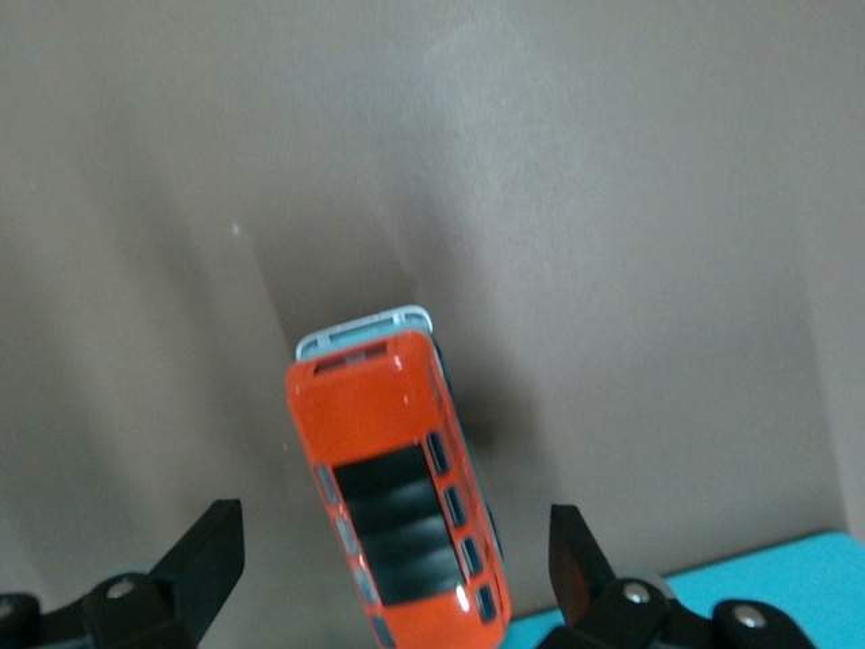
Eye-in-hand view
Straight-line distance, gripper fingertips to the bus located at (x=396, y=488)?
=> 1.6cm
